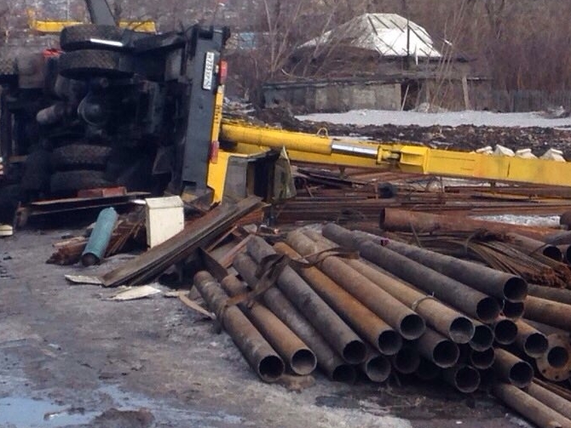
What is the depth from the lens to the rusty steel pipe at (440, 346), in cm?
713.3
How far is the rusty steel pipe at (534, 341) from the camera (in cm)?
719.1
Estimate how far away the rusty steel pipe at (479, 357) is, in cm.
724.2
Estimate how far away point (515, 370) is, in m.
7.164
